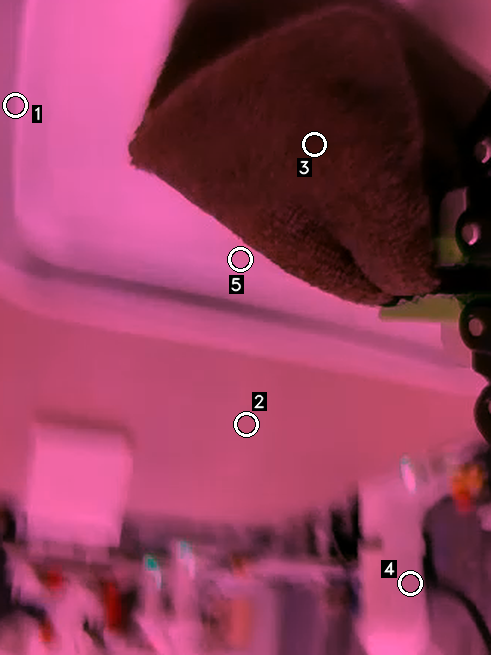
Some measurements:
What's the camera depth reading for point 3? Approx. 10.8 centimetres.
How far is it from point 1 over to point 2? Approx. 37.6 centimetres.
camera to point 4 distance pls Approx. 78.8 centimetres.
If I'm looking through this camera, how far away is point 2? Approx. 51.2 centimetres.
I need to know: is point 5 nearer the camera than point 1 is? No.
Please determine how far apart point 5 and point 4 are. Approx. 72.4 centimetres.
